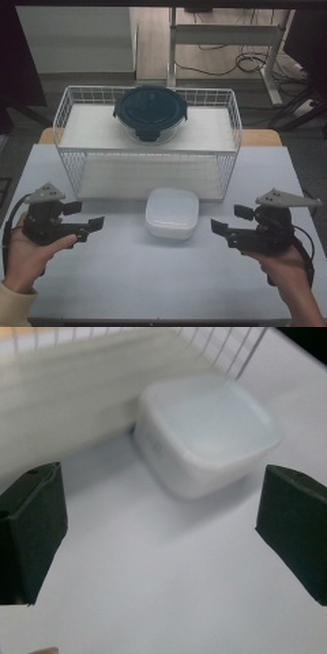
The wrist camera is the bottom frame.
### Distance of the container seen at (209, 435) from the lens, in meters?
The camera is 0.264 m from the container seen at (209, 435).

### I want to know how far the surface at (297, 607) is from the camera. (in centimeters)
Close to 26.7 cm.

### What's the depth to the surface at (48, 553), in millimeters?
Around 86 mm.

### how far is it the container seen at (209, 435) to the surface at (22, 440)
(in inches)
Just about 6.7 in.

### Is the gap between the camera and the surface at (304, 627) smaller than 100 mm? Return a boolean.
False

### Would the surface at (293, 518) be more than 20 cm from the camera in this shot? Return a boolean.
False

